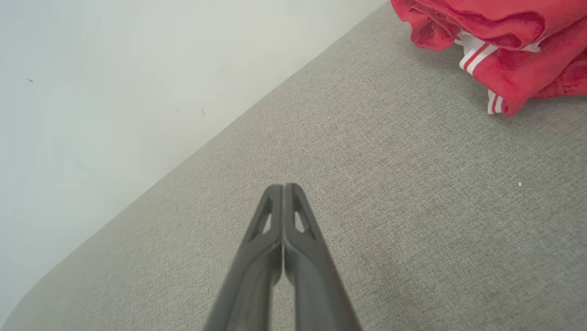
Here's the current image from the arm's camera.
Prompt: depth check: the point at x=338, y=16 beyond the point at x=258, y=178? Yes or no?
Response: yes

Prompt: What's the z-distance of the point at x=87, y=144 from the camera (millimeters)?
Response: 624

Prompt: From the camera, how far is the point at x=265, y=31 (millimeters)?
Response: 577

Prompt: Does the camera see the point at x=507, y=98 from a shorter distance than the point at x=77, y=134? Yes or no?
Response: yes

